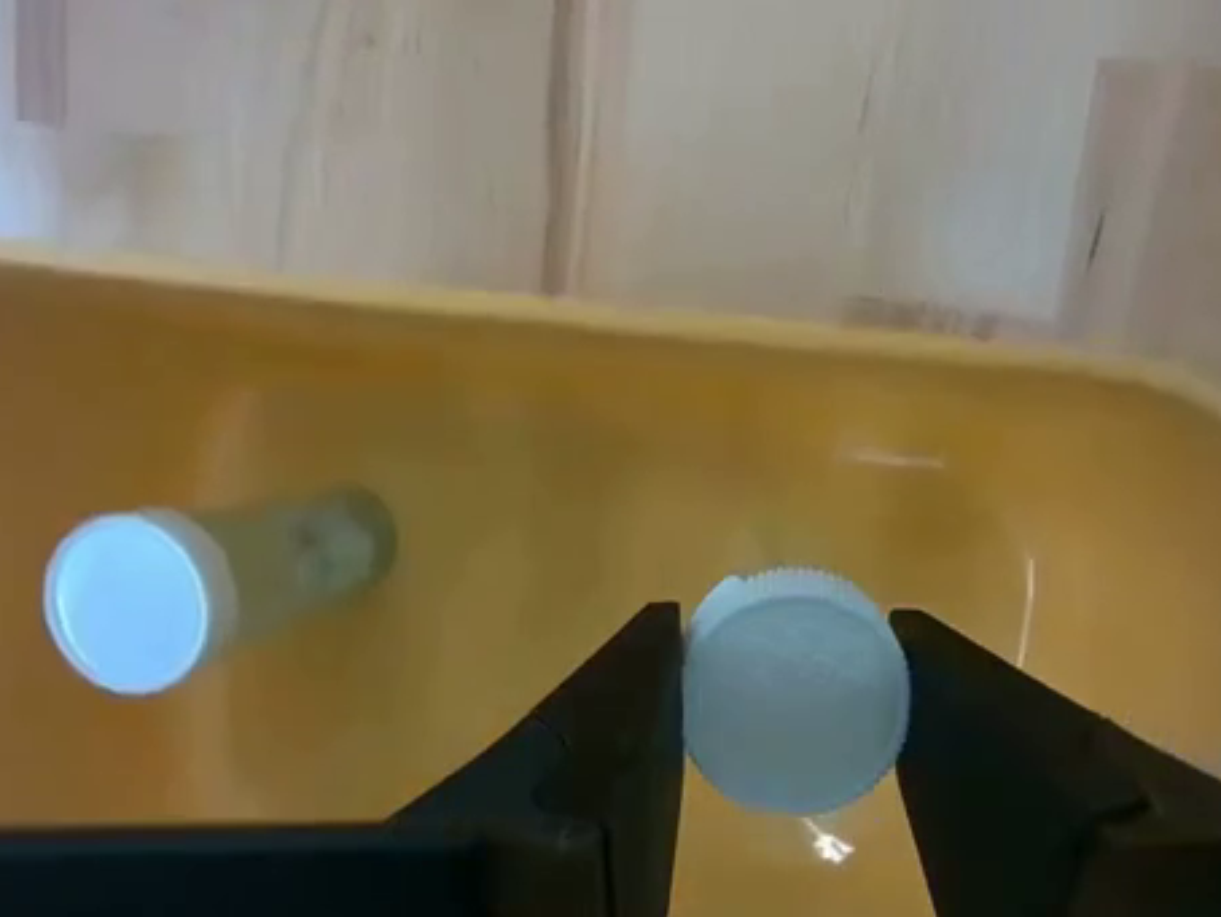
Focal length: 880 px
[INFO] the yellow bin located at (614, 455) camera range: 0.173 meters
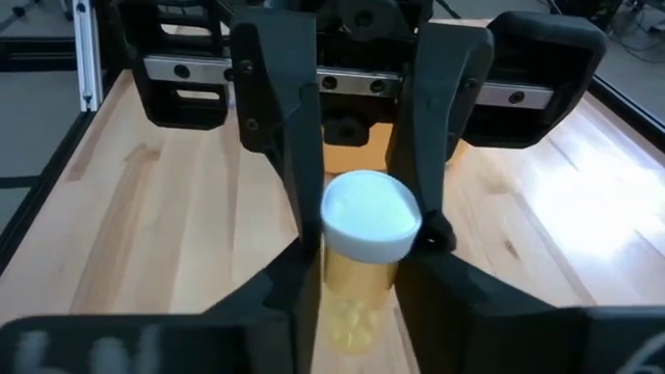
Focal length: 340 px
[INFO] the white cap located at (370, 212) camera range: 0.079 meters
